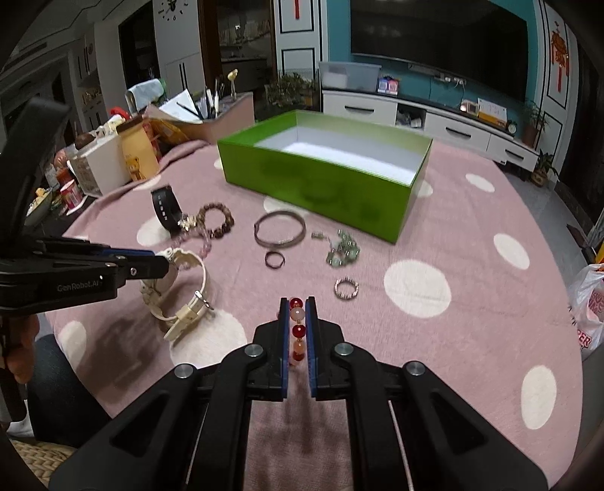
How far is the spot at (x=228, y=189) from me, looking through this camera?
0.337 m
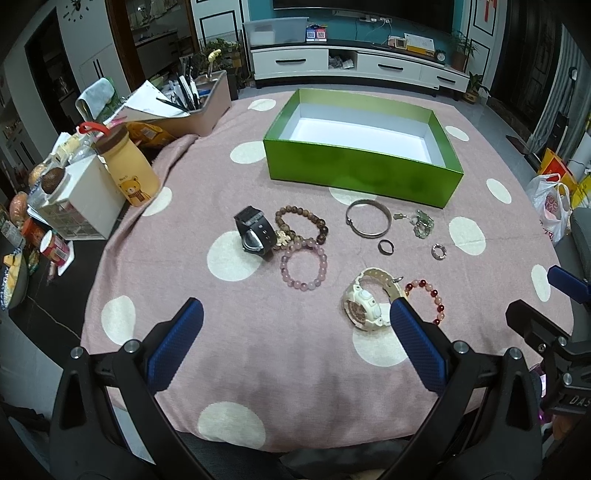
How far is the spot at (x=324, y=103) from me, looking through this camera?
0.398 m
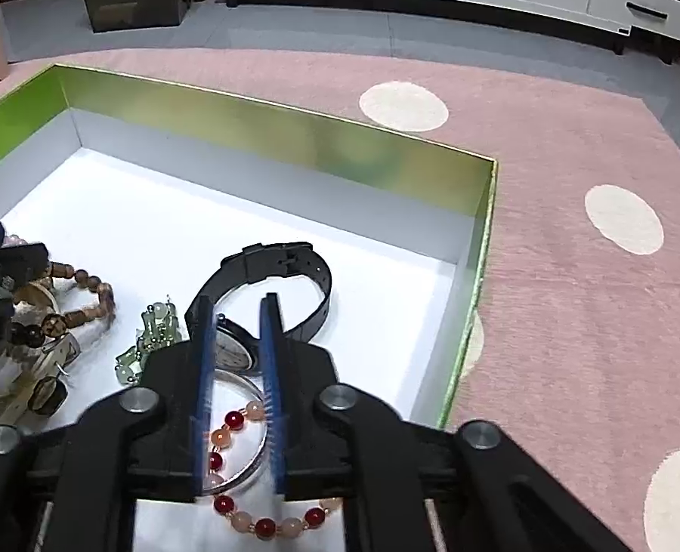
How far is the spot at (x=588, y=157) from me, looking through this camera?
0.327 m
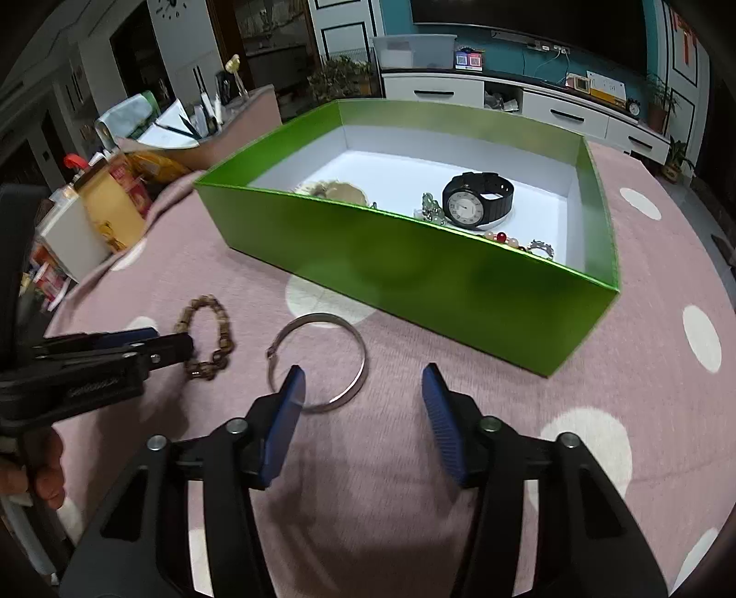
How far is the spot at (x=189, y=406) from me, looking through this camera?
0.145 m
